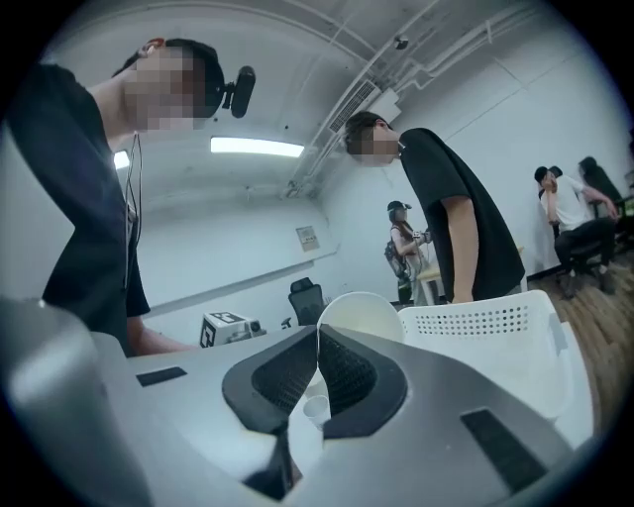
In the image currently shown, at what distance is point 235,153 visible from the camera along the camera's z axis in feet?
6.574

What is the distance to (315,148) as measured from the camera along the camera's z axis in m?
2.349

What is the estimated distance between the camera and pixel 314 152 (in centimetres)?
242.4

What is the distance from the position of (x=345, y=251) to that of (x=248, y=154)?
2.745m

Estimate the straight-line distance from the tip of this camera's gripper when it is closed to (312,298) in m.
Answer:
2.139

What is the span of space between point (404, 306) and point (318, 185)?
3.204 metres

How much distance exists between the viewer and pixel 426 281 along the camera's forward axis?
50.30 inches

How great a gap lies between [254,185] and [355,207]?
6.588 ft

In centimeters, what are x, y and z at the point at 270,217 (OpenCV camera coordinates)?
(-98.6, -76.8, 306.0)

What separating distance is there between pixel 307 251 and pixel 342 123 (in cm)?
242.2

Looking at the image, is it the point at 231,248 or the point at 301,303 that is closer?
the point at 301,303

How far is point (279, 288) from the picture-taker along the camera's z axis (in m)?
2.828

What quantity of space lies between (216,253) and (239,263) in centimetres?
45.6

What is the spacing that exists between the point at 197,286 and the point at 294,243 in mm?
2014

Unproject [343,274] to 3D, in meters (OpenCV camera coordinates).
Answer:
(0.621, 0.513, 3.570)

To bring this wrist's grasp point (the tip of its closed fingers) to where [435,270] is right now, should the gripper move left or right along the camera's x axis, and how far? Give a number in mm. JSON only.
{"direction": "right", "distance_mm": 1176}

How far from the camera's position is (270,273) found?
2.828 m

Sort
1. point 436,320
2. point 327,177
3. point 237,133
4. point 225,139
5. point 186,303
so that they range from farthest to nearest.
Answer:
point 327,177 → point 186,303 → point 237,133 → point 225,139 → point 436,320

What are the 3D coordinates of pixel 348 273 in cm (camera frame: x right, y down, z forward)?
(73.2, 48.4, 352.2)

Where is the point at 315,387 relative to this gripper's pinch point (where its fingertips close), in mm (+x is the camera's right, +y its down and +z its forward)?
(1, 347, 253)

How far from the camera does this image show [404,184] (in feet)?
6.769

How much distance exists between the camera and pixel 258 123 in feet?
5.630

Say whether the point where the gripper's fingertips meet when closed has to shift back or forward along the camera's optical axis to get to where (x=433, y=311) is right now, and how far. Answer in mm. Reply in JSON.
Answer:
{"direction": "forward", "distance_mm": 214}

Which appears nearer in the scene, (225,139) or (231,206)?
(225,139)

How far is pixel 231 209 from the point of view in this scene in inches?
105.90

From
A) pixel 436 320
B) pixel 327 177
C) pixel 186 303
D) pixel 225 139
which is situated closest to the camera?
pixel 436 320

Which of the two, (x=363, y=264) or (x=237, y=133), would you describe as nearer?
(x=237, y=133)
